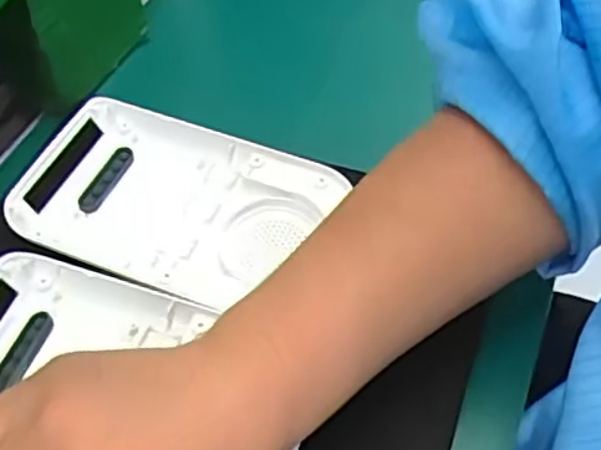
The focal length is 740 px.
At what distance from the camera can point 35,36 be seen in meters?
0.393

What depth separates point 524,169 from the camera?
0.893 ft

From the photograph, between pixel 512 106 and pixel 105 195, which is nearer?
pixel 512 106

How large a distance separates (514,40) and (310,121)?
2.662 ft

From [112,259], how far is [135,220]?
0.091ft

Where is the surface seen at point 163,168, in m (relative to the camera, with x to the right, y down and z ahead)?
(-0.074, -0.031, 0.404)

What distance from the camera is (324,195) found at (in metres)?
0.371

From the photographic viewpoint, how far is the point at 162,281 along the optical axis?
1.129ft

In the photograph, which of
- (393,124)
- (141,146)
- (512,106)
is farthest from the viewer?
(393,124)

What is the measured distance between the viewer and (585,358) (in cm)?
25.5

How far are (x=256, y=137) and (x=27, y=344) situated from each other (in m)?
0.790

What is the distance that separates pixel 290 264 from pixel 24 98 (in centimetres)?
23.1

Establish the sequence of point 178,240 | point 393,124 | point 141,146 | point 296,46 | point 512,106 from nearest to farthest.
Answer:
point 512,106
point 178,240
point 141,146
point 296,46
point 393,124

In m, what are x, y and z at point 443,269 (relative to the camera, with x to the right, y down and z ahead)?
(0.053, 0.016, 0.274)

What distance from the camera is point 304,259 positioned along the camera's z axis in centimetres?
28.9

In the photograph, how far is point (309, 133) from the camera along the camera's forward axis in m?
1.102

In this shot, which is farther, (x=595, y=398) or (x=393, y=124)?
(x=393, y=124)

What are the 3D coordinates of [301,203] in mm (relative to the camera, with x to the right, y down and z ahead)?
(1, -11, 372)

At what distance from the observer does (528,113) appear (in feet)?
0.892

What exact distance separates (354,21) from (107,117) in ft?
1.986

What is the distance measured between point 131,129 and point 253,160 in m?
0.076

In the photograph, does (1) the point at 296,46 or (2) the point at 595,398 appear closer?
(2) the point at 595,398

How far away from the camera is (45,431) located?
23.4cm
